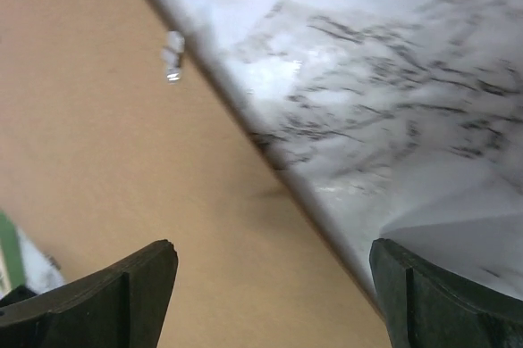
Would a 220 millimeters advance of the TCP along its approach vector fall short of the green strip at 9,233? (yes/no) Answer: No
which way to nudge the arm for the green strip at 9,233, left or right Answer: Left
